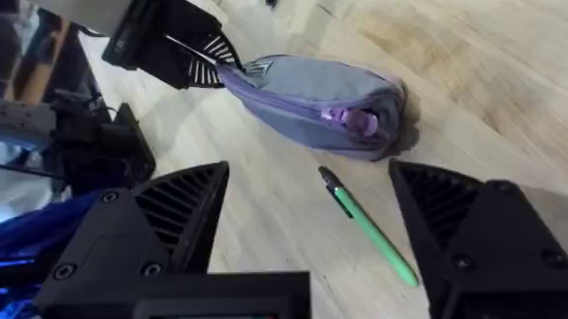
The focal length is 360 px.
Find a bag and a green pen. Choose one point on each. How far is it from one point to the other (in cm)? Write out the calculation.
Bag: pixel (330, 104), depth ≈ 28.6 cm
Green pen: pixel (336, 188), depth ≈ 36.9 cm
Offset across the image ≈ 8.0 cm
Depth offset = 36.9 - 28.6 = 8.3 cm
Total distance = sqrt(offset across the image^2 + depth offset^2) = sqrt(8.0^2 + 8.3^2) = 11.5 cm
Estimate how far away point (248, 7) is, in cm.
51.6
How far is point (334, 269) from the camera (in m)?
0.368
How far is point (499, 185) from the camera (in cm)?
14.1
